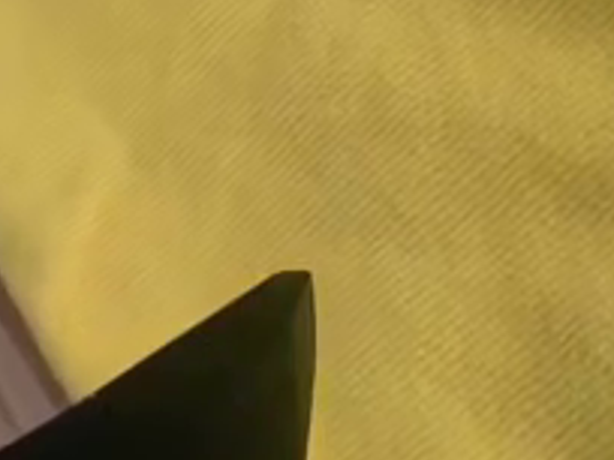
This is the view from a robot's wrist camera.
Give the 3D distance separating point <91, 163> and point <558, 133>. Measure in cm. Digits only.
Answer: 10.9
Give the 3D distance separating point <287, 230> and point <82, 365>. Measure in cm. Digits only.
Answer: 5.8
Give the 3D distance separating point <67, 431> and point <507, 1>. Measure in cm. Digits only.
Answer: 13.9
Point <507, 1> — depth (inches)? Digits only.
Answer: 7.3
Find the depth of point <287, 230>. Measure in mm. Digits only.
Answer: 205
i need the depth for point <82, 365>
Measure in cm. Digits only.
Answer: 22.7
